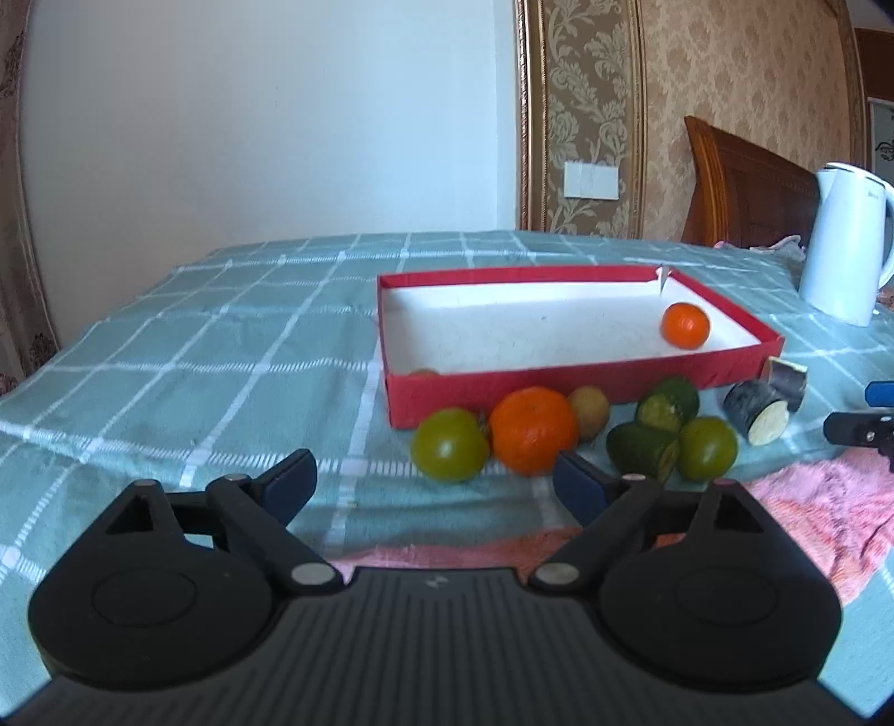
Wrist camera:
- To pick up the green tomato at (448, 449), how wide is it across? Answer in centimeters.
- 3.3 centimeters.
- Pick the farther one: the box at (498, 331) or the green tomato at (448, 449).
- The box.
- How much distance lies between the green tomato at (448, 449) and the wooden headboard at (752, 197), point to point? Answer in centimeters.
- 150.6 centimeters.
